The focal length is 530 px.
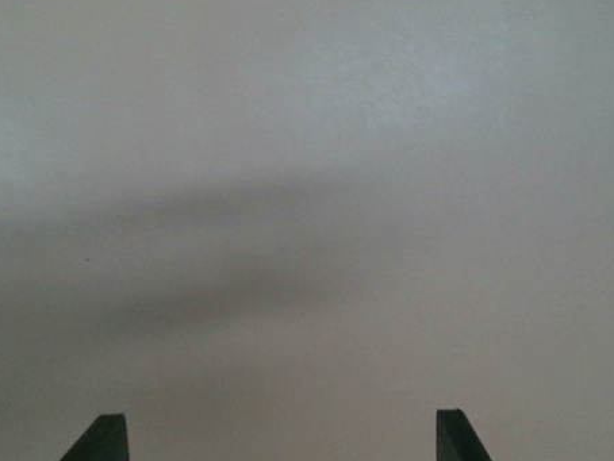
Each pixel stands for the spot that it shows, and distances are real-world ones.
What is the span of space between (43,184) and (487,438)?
0.547 m

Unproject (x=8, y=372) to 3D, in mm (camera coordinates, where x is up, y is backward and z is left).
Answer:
(-157, -582, 329)

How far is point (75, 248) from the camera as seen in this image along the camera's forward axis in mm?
550

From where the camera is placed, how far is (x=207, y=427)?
58.6 centimetres

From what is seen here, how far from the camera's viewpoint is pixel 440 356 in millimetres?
557

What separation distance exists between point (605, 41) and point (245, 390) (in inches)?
19.93

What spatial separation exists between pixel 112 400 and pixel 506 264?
45.1cm

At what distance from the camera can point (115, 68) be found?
1.675 feet

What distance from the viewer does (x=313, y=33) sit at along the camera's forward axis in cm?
49.5

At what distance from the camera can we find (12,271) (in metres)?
0.558

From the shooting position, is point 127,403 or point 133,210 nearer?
point 133,210

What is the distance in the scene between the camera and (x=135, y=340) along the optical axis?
56.9 cm

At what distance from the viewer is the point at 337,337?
558 mm

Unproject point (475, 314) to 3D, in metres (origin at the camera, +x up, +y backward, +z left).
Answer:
(-0.088, -0.546, -0.177)

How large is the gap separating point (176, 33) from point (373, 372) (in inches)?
15.76

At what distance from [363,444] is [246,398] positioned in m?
0.140

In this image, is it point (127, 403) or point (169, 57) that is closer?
point (169, 57)

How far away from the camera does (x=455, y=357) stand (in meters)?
0.557

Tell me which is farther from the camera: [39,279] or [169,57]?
[39,279]

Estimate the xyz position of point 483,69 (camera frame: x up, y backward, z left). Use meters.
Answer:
(0.154, -0.495, -0.169)

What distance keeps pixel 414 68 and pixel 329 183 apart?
138 millimetres
